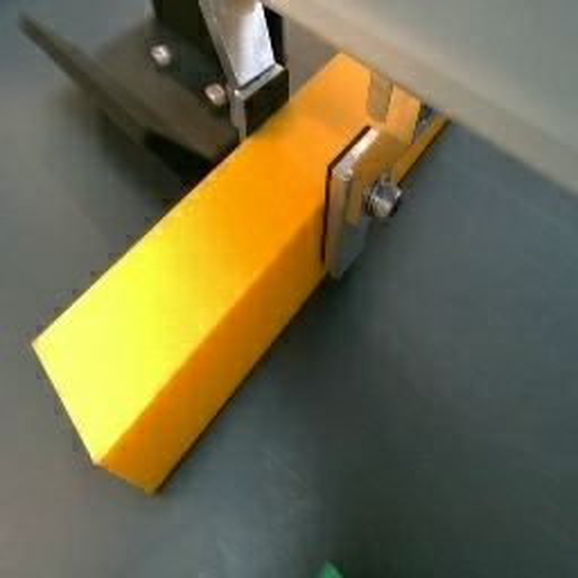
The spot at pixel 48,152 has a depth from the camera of 201 mm.
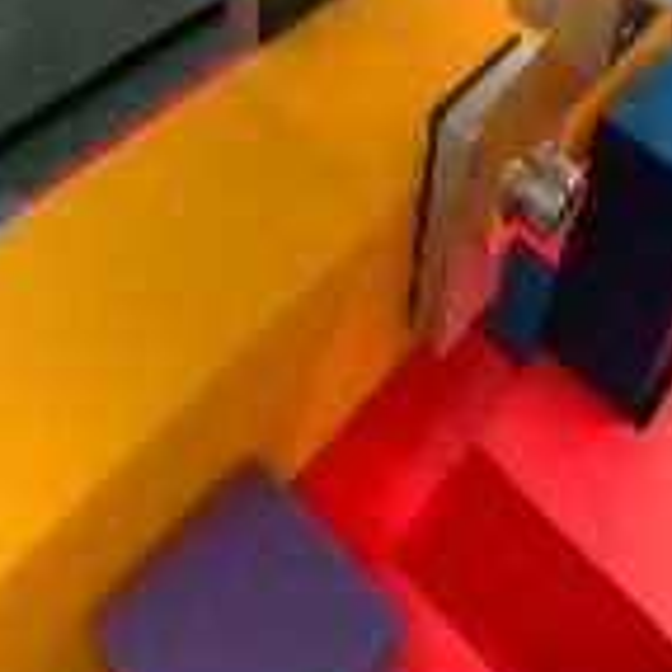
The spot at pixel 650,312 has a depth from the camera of 176 mm.
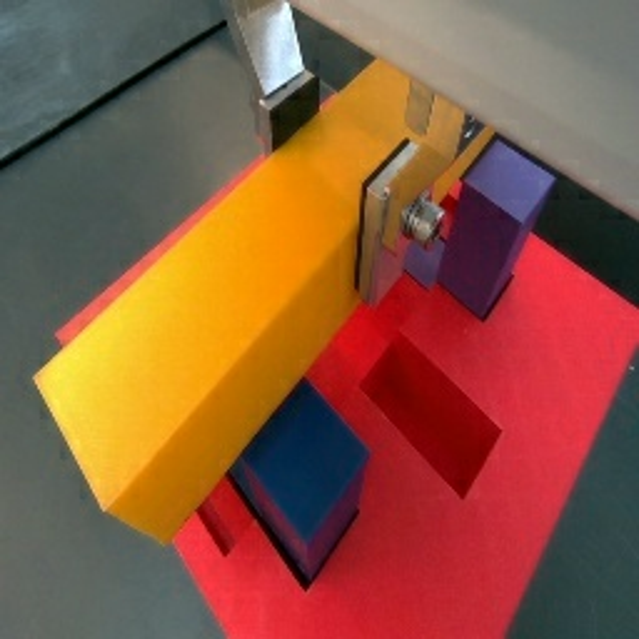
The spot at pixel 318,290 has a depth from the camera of 114 mm.
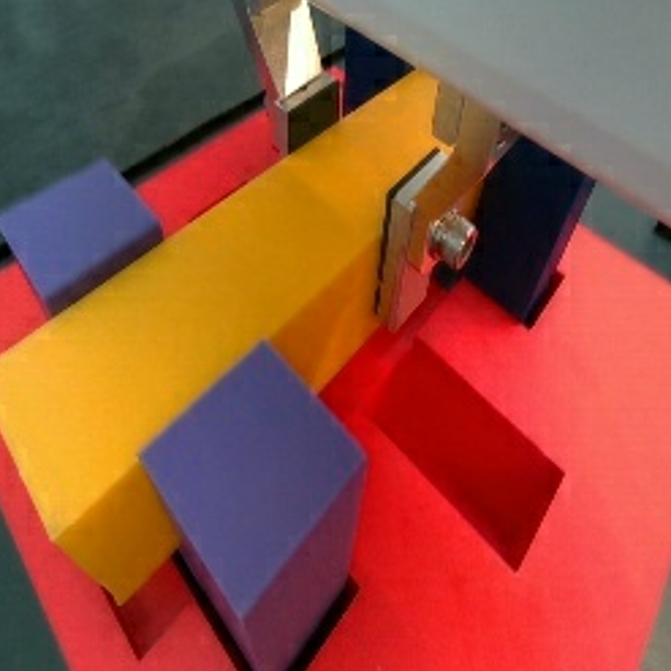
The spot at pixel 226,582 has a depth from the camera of 61 mm.
